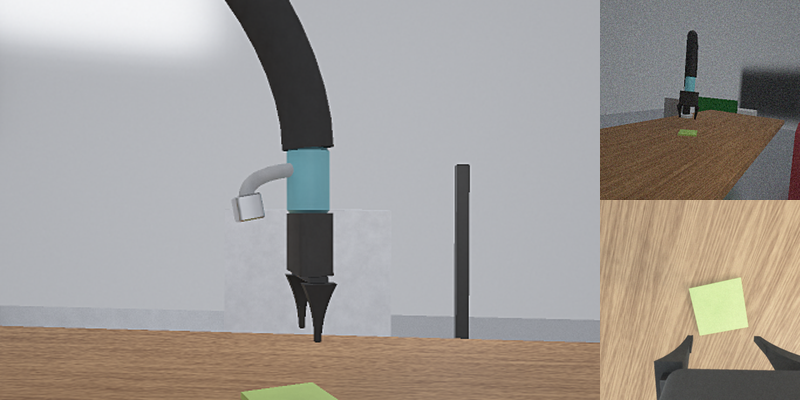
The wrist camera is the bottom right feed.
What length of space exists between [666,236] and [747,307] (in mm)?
166

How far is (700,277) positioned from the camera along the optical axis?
17.6cm

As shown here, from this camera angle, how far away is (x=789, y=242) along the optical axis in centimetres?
16.1

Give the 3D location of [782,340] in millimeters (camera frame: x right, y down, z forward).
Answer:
(139, 69, 189)

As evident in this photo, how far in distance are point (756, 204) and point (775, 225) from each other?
0.04m

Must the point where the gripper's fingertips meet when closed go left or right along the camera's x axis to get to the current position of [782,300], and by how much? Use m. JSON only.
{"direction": "right", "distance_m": 0.106}

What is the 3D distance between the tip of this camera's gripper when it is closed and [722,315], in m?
0.06

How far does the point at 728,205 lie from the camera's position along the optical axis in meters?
0.16

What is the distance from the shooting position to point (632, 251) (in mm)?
174

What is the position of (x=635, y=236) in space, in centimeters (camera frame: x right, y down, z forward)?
(-9.7, -9.5, 17.0)

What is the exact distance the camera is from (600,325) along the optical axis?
0.655 ft

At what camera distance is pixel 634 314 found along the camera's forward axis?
0.19m

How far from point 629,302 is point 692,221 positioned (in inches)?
6.34

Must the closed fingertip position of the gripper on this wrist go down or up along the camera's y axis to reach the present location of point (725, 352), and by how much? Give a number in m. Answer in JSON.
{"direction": "down", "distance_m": 0.054}

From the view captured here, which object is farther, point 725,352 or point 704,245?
point 725,352

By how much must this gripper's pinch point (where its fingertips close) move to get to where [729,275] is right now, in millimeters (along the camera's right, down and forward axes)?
(21, -78, 56)

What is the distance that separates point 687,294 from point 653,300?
5.8 cm

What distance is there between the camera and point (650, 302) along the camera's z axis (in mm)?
187

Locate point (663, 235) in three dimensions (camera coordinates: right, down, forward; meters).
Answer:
(-0.054, -0.096, 0.167)

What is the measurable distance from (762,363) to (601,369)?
0.30 metres

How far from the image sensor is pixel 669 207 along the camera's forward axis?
0.16 meters

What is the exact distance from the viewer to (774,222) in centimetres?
15.7

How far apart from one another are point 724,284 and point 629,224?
167 mm

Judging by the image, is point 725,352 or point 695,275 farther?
point 725,352
